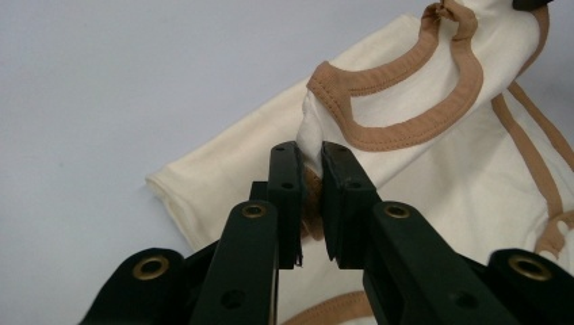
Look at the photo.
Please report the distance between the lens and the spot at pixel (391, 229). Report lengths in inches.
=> 2.6 in
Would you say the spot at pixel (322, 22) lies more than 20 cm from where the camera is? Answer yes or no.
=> yes
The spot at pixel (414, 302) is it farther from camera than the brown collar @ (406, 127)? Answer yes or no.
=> no
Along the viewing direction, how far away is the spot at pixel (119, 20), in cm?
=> 25.5 cm
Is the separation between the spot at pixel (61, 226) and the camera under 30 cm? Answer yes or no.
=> yes
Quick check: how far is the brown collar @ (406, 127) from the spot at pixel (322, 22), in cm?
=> 19.9 cm
